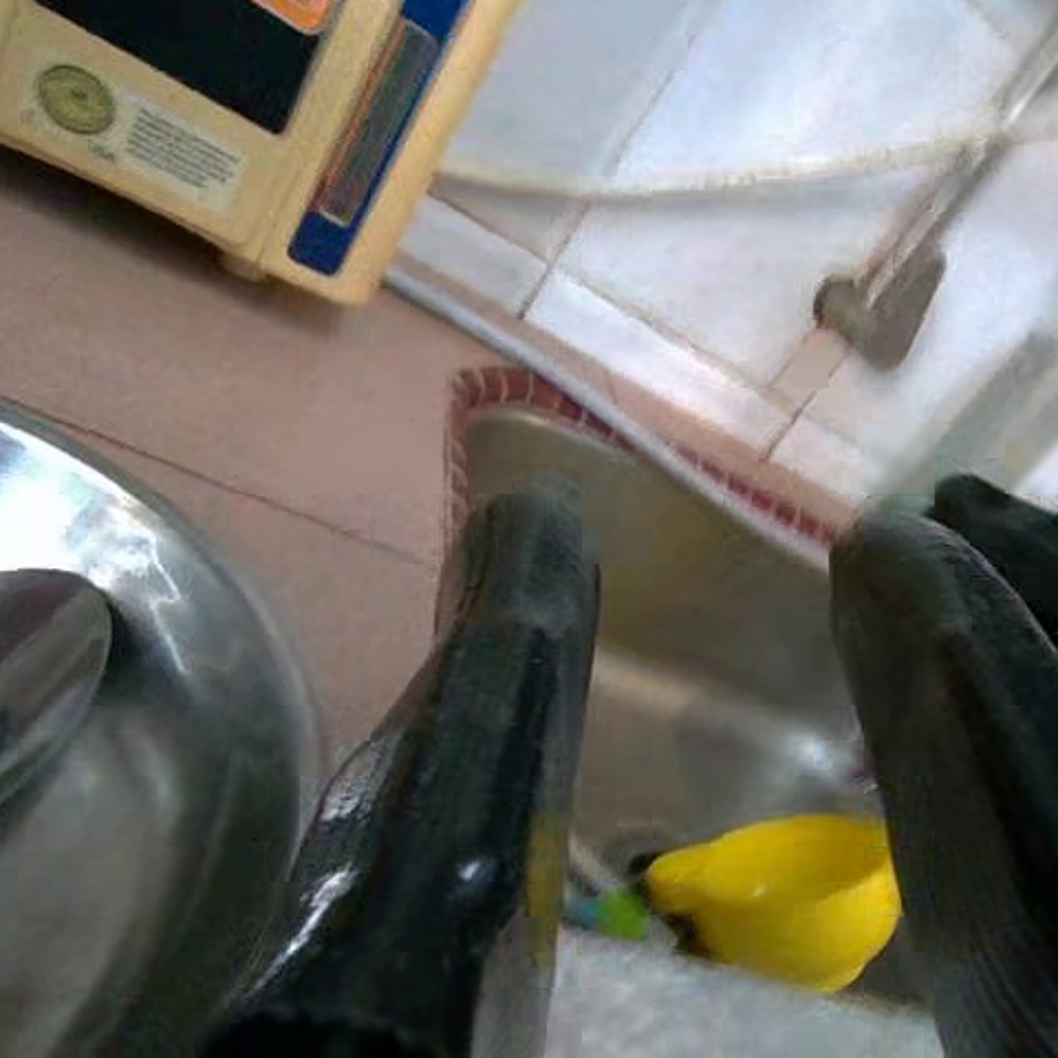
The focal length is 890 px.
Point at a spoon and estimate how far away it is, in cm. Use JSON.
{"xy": [14, 673], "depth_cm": 15.0}
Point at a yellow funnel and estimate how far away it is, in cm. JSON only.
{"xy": [785, 893], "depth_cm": 40.6}
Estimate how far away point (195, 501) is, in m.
0.225
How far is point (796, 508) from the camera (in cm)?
54.7
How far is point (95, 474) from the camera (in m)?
0.171
